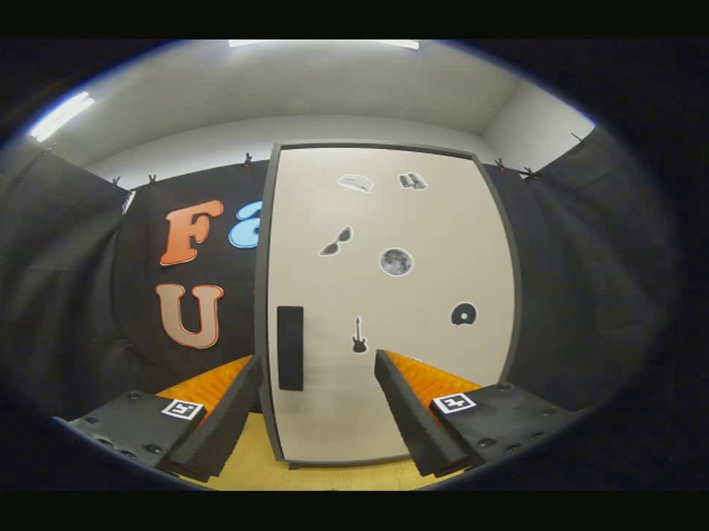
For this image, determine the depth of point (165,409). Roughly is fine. Looks like 5cm.
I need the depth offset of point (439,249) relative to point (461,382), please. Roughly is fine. 23cm behind.
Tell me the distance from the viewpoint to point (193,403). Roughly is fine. Estimated at 6cm.
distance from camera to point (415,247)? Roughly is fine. I'd estimate 32cm.
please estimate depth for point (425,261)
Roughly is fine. 32cm from the camera.
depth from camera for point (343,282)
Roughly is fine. Somewhere near 30cm.
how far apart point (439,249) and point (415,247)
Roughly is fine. approx 4cm
